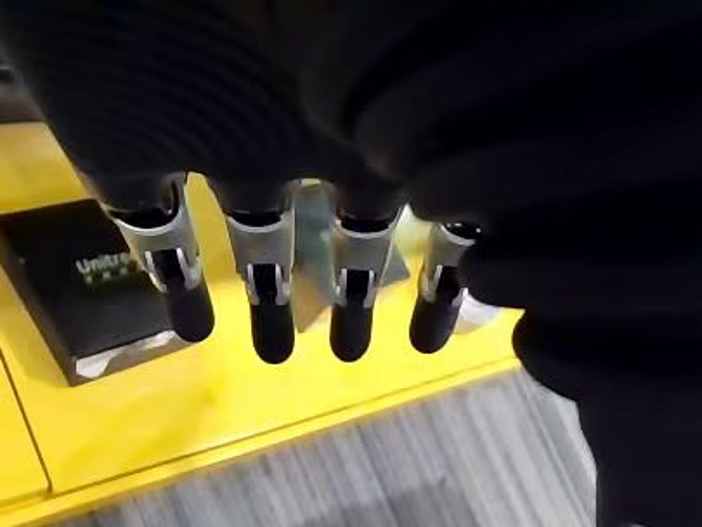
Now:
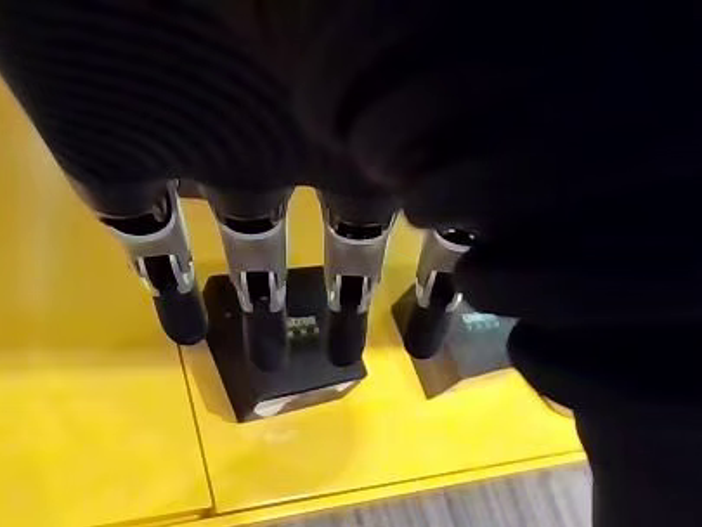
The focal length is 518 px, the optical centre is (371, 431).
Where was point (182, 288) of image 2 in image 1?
on the gripper
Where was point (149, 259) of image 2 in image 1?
on the gripper
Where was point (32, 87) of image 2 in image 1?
on the gripper
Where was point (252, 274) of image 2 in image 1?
on the gripper
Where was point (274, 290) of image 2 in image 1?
on the gripper
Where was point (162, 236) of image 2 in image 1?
on the gripper
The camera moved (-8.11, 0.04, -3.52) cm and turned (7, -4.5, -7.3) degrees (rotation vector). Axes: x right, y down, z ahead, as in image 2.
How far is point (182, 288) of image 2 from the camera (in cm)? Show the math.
Match in image 1: it moves with the camera, so can't triangulate
Estimated depth ≈ 15.4 cm
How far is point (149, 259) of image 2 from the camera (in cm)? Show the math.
Match in image 1: it moves with the camera, so can't triangulate
Estimated depth ≈ 13.1 cm
